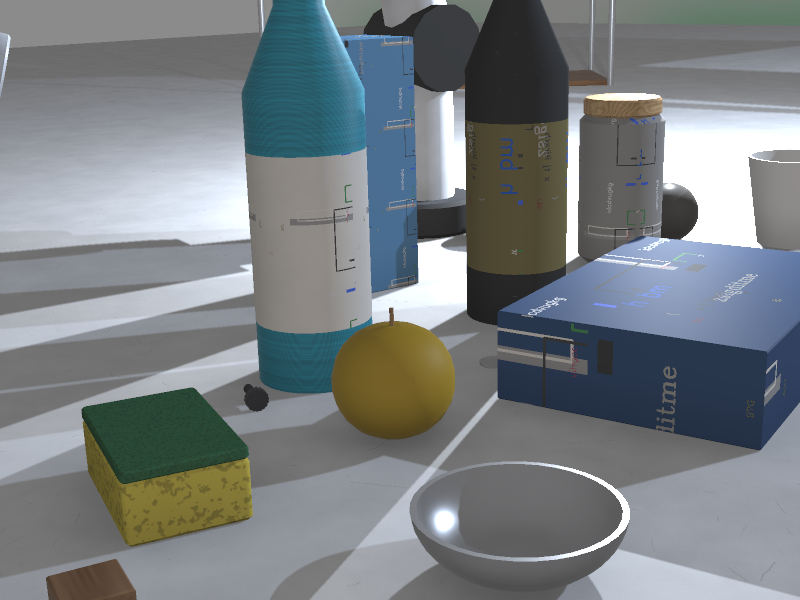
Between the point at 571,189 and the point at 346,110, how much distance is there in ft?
2.393

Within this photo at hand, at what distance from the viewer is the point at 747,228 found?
44.32 inches

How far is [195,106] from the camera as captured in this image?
94.81 inches

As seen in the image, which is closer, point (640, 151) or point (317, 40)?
point (317, 40)

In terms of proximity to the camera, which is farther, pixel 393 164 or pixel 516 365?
pixel 393 164

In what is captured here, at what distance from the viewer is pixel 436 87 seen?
42.66 inches

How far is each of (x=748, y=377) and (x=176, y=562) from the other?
31.2 cm

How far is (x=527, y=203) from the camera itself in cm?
80.4

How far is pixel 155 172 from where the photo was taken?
5.132 feet

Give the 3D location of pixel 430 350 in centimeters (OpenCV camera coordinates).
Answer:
(1.7, 2.8, 61.0)

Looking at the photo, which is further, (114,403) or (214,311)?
(214,311)

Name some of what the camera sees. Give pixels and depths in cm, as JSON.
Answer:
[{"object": "bolt", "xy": [255, 398], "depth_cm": 67.5}, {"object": "box", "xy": [663, 340], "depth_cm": 61.8}]

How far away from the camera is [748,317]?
646 mm

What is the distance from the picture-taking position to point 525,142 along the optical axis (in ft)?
2.596

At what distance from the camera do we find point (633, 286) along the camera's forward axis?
717mm

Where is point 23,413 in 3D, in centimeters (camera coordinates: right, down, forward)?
(-23.2, 7.0, 68.5)

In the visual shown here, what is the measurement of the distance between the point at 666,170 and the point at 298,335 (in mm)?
899

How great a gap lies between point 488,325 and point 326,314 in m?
0.181
